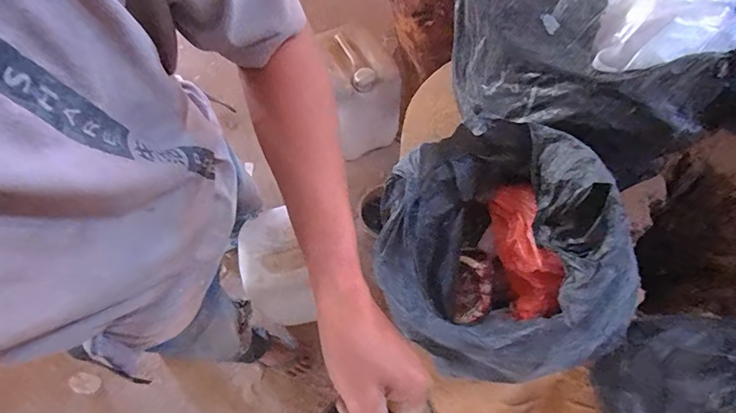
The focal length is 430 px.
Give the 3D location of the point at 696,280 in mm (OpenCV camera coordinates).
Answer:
(604, 136, 782)

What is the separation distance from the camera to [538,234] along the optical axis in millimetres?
520

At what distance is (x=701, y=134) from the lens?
19.48 inches

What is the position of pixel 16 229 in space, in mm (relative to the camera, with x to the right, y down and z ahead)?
(-200, 13, 242)

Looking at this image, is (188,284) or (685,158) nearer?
(188,284)

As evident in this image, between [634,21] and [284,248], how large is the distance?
85.2cm

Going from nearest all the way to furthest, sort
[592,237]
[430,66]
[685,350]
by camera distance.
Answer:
1. [592,237]
2. [685,350]
3. [430,66]

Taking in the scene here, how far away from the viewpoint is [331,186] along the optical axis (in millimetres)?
336

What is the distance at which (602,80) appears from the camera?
480 millimetres

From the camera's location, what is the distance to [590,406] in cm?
57.6

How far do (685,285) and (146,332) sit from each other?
90.7cm

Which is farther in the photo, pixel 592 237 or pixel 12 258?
pixel 592 237

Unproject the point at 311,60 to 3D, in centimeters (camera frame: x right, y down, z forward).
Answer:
(-4.6, -11.9, 34.6)

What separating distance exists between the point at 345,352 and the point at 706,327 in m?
0.498

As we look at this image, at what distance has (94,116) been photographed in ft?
0.877

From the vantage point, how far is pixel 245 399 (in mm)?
1224

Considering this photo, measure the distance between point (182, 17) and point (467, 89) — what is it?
449 millimetres

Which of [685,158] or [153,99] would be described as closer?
[153,99]

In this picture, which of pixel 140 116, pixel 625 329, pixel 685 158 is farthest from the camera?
pixel 685 158

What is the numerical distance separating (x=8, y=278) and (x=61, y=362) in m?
1.162

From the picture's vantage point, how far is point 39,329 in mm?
287

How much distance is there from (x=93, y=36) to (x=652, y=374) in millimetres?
627

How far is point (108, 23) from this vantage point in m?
0.237
